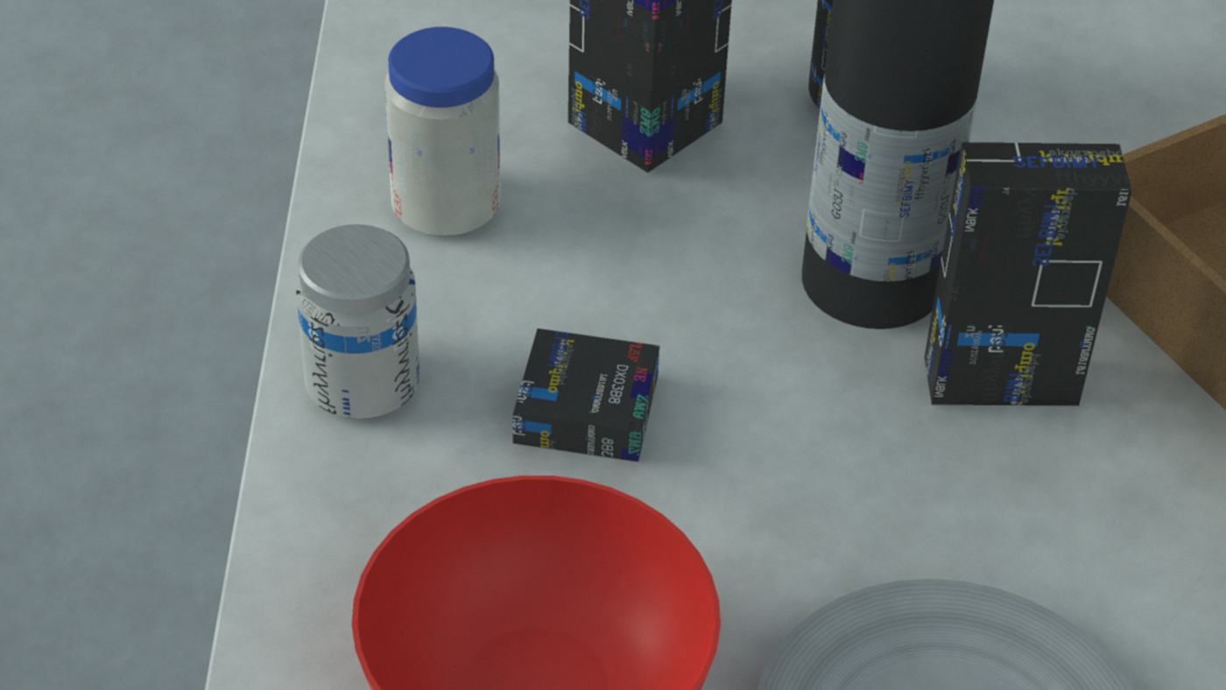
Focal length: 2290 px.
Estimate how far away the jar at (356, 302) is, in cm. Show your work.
Actual span: about 11.2 cm
Endpoints: (352, 224), (362, 417)
Apparent span = sqrt((362 - 352)^2 + (417 - 224)^2) = 193 px
Depth = focal length * actual span / apparent span = 2290 * 11.2 / 193 = 132.9 cm
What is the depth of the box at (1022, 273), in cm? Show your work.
Actual span: about 9.3 cm
Endpoints: (942, 259), (1107, 288)
Apparent span = sqrt((1107 - 942)^2 + (288 - 259)^2) = 168 px
Depth = focal length * actual span / apparent span = 2290 * 9.3 / 168 = 126.8 cm
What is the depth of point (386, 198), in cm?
146.3
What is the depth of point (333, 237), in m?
1.29
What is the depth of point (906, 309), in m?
1.38
